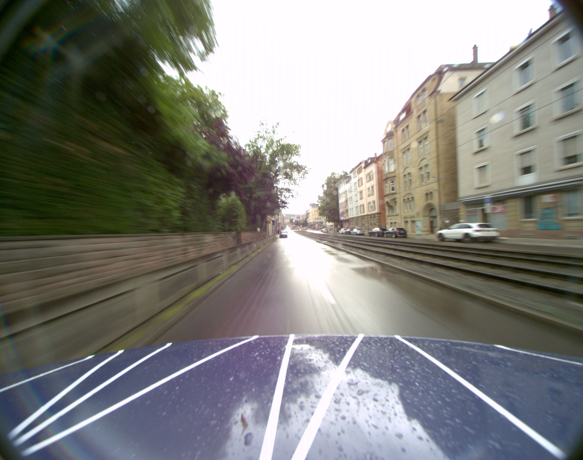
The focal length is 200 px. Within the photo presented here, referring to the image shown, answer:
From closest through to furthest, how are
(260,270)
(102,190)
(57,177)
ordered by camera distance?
(57,177) → (102,190) → (260,270)

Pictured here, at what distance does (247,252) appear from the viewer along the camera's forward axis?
1159cm

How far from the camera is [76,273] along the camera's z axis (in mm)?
4199

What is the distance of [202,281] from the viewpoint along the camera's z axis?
548 centimetres

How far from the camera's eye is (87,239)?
4953 mm

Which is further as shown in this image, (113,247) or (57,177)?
(113,247)

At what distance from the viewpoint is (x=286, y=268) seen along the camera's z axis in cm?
915

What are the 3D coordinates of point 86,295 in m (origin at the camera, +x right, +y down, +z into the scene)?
(-4.41, 1.35, 4.37)

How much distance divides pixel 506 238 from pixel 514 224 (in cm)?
133

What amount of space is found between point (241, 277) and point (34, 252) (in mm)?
4987

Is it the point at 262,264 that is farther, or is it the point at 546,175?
the point at 546,175

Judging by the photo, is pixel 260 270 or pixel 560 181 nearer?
pixel 260 270

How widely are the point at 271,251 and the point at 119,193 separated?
37.7ft

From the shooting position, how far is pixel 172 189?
8349 millimetres

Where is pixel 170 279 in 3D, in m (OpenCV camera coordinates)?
(-2.40, 0.94, 4.04)

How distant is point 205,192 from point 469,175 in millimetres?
24648

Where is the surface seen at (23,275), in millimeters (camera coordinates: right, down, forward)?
(-4470, 710, 3398)

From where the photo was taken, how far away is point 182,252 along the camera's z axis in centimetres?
845

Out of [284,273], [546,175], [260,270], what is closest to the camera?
[284,273]

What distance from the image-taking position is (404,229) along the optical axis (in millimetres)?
27750

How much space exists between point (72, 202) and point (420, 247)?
696 inches

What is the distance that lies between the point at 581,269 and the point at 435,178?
2110cm

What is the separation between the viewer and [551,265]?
25.0 ft
